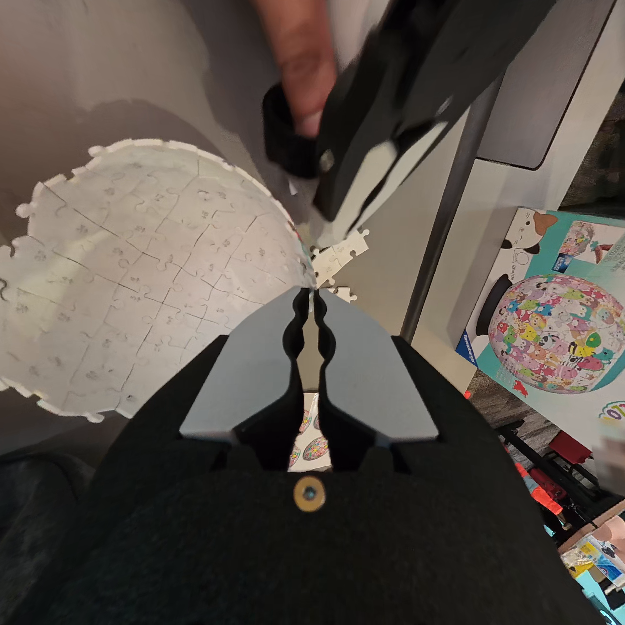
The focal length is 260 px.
From the camera's viewpoint, the farther of the half-built puzzle ball @ 135,270 and point 357,338 is the half-built puzzle ball @ 135,270.
Point 284,25 lies at roughly 9cm from the camera.
A straight line from point 408,320 to the half-built puzzle ball @ 135,270 would be 26cm long.
The Euclidean distance from point 598,517 to point 357,338 measures 273cm.
The distance of point 175,265 from point 451,304 is about 30cm.
Point 408,320 is at a depth of 30cm.
The estimated depth of point 604,240 from the camera is 22cm.
The estimated distance from point 604,240 to point 284,25 is 29cm.
